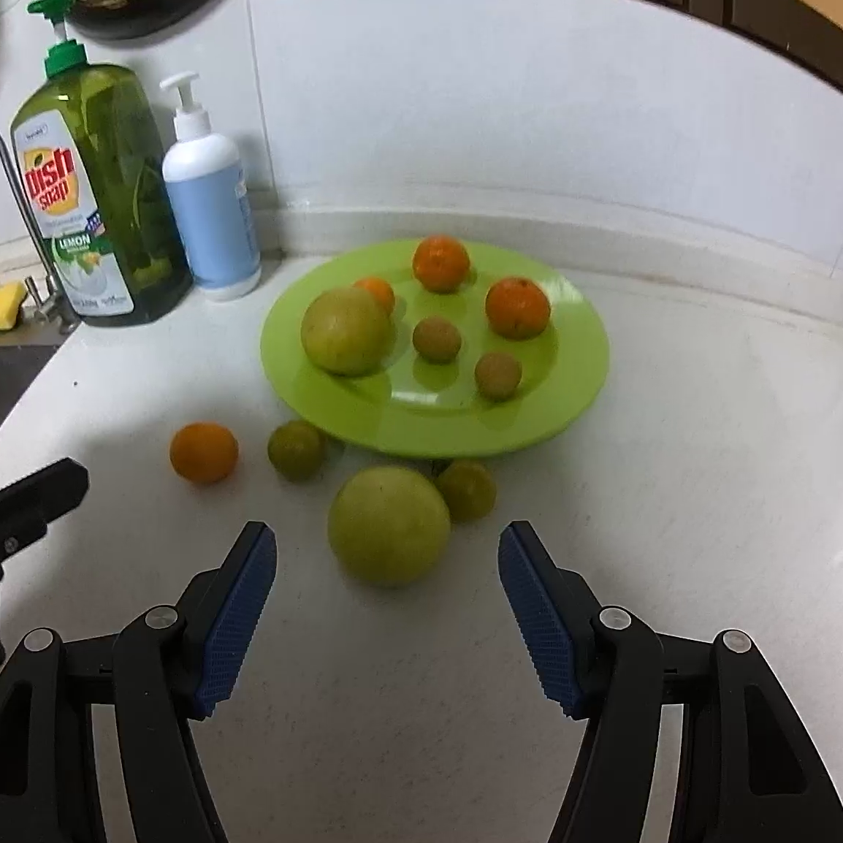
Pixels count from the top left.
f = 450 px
Teleop here, how wide is the large yellow-green fruit at (386, 519) so I can set the jaws? Use inches. Use a full sentence.
The large yellow-green fruit at (386, 519) has a width of 1.9 inches.
Is the green bottle at (86, 137) nearer to the camera than the large yellow-green fruit at (386, 519), or the other way round? Use a full sentence.
Of the large yellow-green fruit at (386, 519) and the green bottle at (86, 137), the lower depth value goes to the large yellow-green fruit.
Tell me the distance from the viewpoint to the plate. Use inches. Use a full sentence.
The distance between the lens and the plate is 9.6 inches.
